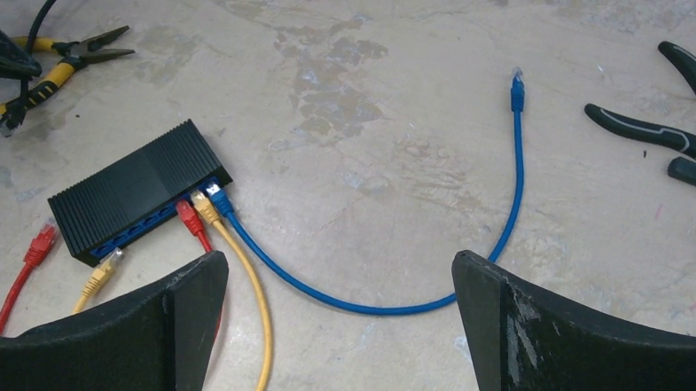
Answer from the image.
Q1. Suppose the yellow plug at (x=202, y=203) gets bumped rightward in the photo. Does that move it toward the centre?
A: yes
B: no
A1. A: yes

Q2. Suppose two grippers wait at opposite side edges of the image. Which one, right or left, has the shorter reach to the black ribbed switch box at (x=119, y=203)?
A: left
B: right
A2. A: left

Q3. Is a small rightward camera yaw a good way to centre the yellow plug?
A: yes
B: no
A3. B: no

